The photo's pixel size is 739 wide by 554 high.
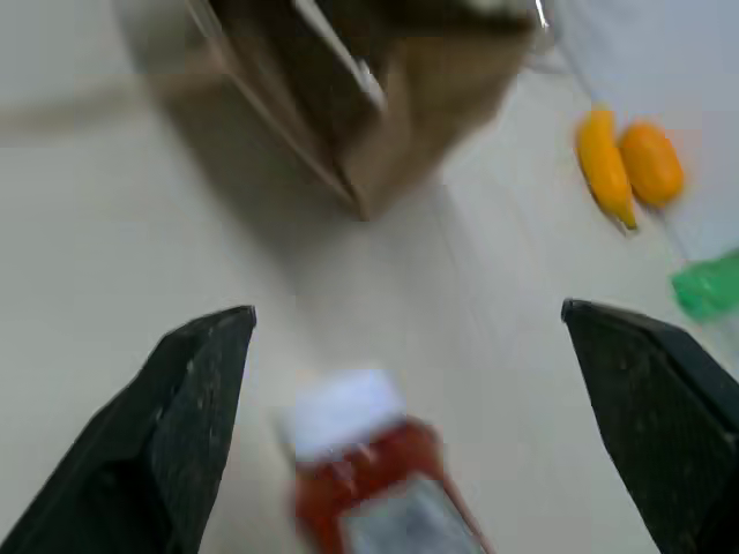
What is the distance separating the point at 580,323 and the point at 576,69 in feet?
2.24

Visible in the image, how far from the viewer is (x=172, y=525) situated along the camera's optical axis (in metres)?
0.06

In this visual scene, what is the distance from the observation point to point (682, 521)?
6.5cm

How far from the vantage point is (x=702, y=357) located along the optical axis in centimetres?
6.9

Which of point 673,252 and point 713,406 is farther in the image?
point 673,252

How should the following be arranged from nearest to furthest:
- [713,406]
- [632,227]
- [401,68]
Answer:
[713,406]
[401,68]
[632,227]

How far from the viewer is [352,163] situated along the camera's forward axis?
0.24 meters

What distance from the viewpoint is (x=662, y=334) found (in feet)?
0.24

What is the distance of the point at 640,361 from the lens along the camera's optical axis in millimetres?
74

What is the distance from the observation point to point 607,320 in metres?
0.09

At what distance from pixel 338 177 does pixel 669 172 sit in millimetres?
493

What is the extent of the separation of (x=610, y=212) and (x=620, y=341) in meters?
0.50

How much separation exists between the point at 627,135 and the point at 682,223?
0.14 meters

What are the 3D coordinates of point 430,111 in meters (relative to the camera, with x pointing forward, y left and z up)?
(0.211, -0.031, 0.076)

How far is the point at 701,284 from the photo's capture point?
1.688ft

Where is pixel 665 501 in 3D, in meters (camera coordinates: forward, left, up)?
(0.069, -0.046, -0.034)

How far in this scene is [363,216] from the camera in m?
0.29

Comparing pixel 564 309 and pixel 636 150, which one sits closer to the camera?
pixel 564 309

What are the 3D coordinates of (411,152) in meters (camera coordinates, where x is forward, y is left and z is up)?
(0.242, -0.026, 0.065)

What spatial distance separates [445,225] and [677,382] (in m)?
0.28

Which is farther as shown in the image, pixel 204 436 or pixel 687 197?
pixel 687 197

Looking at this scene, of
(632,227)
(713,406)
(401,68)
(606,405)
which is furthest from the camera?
(632,227)
